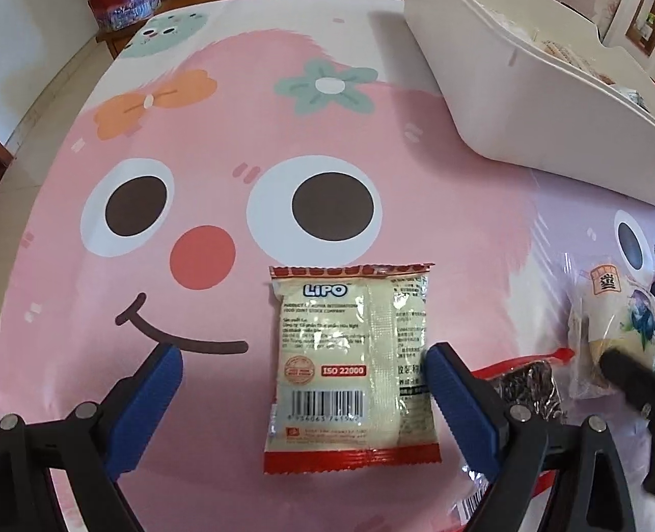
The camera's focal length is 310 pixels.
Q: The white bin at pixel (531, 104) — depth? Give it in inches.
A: 4.8
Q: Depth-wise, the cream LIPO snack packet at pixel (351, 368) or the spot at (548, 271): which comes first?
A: cream LIPO snack packet at pixel (351, 368)
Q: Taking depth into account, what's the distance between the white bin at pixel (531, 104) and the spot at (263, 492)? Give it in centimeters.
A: 22.2
